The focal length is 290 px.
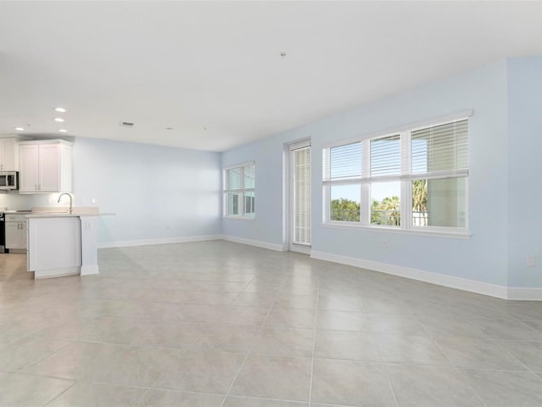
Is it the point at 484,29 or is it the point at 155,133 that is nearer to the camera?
the point at 484,29

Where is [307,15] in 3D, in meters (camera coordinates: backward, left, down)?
(-2.58, -0.33, -1.66)

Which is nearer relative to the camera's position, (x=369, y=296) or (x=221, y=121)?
(x=369, y=296)

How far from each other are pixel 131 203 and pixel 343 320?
7.08m

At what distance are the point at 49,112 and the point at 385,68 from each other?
5799mm

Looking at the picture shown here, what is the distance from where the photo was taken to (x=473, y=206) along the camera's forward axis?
3.59 meters

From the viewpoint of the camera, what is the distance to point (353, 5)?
243cm

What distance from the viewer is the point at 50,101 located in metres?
4.93

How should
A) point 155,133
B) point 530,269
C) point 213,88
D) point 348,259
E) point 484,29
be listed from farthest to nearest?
point 155,133, point 348,259, point 213,88, point 530,269, point 484,29

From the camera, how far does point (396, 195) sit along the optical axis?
4.55 metres

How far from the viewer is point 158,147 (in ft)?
28.1

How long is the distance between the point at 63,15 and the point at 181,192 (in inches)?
255

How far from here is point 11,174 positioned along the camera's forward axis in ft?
23.4

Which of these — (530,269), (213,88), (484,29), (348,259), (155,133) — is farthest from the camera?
(155,133)

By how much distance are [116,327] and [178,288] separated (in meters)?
1.26

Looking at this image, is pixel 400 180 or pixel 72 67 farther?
pixel 400 180

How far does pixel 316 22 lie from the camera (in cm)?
268

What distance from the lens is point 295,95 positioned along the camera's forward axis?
178 inches

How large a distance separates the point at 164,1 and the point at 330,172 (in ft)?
13.1

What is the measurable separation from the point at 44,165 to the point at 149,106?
3898 mm

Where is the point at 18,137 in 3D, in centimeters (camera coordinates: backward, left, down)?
(-726, 603, -159)

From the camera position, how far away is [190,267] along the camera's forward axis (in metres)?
5.17

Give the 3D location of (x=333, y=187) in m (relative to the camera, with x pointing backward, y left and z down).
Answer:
(-5.64, -1.22, -0.31)
